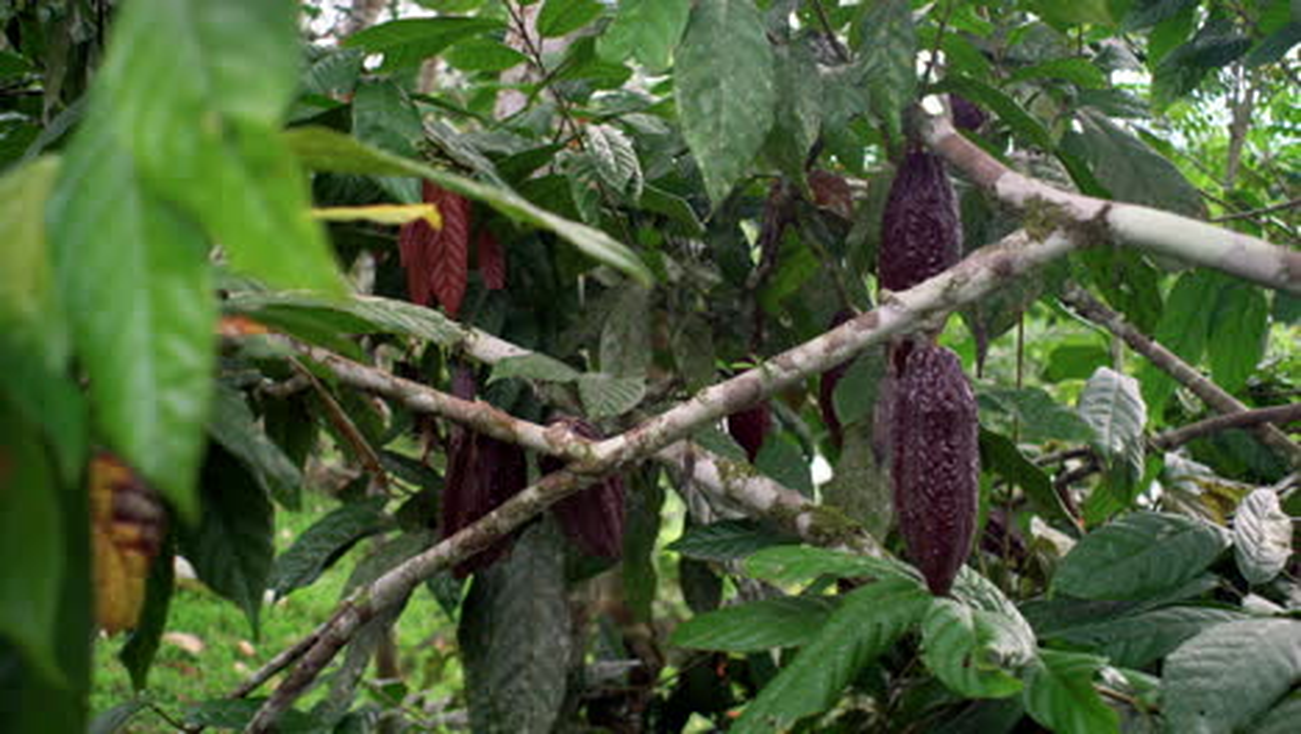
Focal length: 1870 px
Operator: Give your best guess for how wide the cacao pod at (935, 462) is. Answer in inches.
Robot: 2.8 in.
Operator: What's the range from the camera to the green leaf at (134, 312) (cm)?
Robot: 78.4 cm.
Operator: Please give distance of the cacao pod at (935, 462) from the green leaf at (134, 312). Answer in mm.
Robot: 882 mm.
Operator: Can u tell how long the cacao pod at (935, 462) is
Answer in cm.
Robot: 20.6 cm.
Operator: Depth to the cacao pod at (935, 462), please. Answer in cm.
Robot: 153.5 cm.
